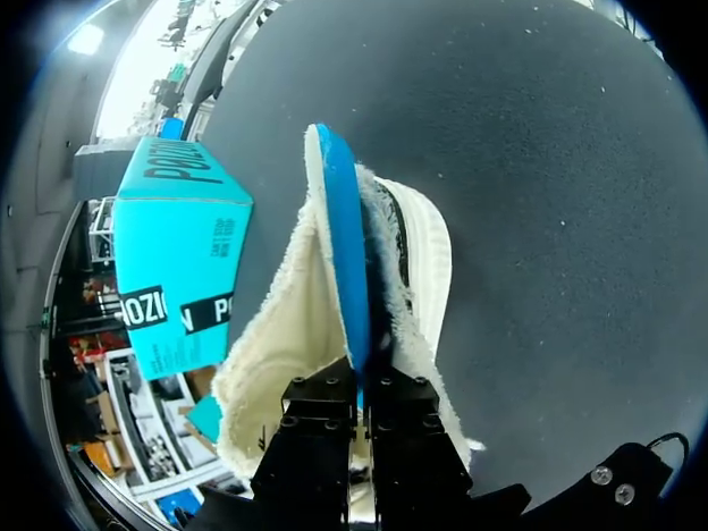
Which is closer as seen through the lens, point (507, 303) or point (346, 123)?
point (507, 303)

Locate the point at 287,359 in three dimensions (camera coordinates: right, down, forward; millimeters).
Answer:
(-33, 46, 108)

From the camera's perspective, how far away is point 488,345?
11.0 centimetres

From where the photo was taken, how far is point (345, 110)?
6.41 inches

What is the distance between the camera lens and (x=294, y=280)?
0.114 m

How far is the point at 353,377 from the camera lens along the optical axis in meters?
0.087

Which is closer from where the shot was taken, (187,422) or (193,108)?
(193,108)

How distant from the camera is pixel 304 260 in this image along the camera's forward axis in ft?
0.380

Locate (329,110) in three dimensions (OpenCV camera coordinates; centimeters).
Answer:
(-2.1, -13.2, 17.3)

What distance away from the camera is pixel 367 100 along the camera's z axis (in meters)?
0.150

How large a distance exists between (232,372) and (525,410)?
0.520 ft

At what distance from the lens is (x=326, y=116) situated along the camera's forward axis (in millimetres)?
175

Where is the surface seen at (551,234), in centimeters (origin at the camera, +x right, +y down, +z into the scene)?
(9.8, -1.6, 8.8)

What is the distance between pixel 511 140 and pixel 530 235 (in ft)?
0.174

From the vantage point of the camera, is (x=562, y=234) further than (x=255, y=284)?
No

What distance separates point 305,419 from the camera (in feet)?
0.216

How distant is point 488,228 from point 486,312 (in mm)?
44

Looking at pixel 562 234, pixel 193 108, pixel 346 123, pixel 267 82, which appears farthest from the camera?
pixel 193 108

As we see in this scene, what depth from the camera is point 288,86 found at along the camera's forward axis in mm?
211

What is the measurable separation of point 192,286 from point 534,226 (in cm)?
31.5

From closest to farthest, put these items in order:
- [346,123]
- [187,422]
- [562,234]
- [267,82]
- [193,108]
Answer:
[562,234] < [346,123] < [267,82] < [193,108] < [187,422]

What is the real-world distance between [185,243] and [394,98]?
23.1 cm

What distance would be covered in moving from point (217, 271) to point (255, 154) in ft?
0.477
